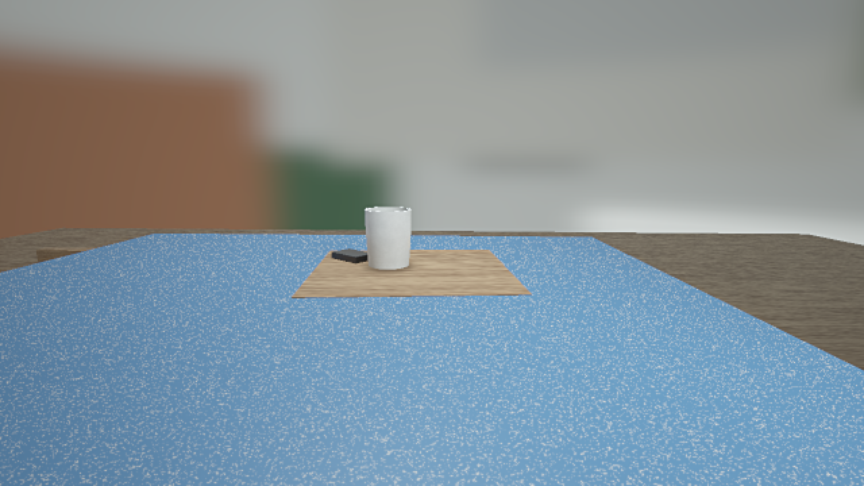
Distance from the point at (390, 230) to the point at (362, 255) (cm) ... 10.1 cm
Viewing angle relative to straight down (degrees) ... 80 deg
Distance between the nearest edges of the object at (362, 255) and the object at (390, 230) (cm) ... 1.2 cm
